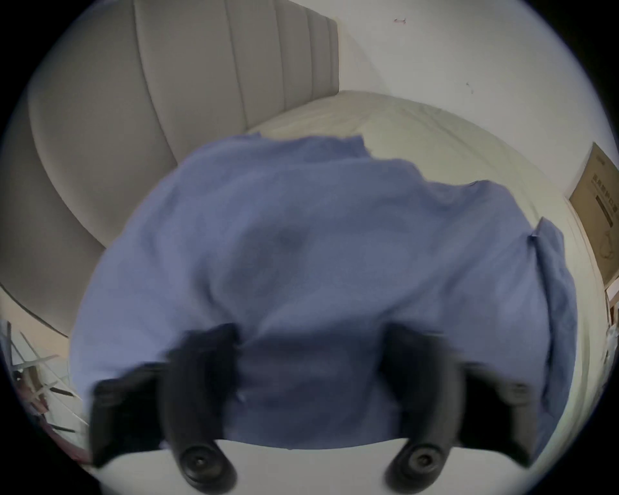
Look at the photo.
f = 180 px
Q: If I'm looking through this camera, how far away is the spot at (x=329, y=130)?
A: About 10.2 inches.
Q: Which of the spot at (x=300, y=93) and the spot at (x=371, y=254) is the camera farther from?
A: The spot at (x=300, y=93) is further away.
Q: As seen in the photo, which lies farther from the camera: the spot at (x=353, y=276) or the spot at (x=328, y=344)?
A: I'd go with the spot at (x=353, y=276).
Q: Give the depth of the spot at (x=261, y=186) relative to the camera.
A: The spot at (x=261, y=186) sits about 7.2 inches away.
Q: The spot at (x=452, y=252) is how far from the camera?
A: The camera is 5.4 inches from the spot at (x=452, y=252).
Q: The spot at (x=328, y=344) from the spot at (x=300, y=93), distance?
A: Estimated: 22.2 inches.
